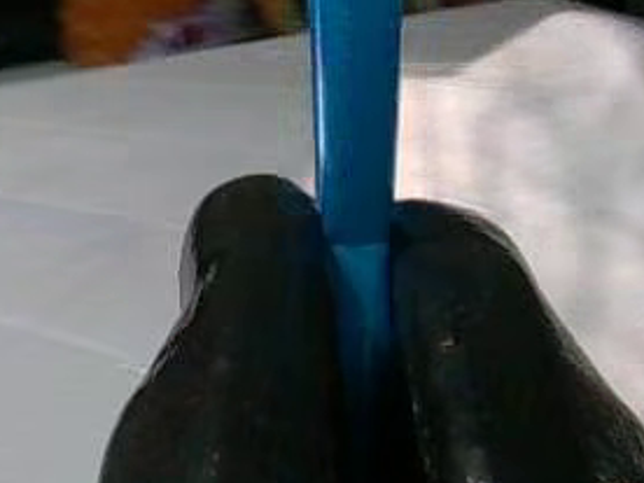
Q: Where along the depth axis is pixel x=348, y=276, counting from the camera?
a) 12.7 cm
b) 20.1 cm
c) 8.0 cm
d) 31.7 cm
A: c
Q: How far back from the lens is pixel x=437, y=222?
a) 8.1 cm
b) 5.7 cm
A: a
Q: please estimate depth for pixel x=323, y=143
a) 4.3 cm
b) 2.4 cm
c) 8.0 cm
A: c
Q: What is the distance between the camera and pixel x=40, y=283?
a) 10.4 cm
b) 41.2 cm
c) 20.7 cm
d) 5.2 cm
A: b
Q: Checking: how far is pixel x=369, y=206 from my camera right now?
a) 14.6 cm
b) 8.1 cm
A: b
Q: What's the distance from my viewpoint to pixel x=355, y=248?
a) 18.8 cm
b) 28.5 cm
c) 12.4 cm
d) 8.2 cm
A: d
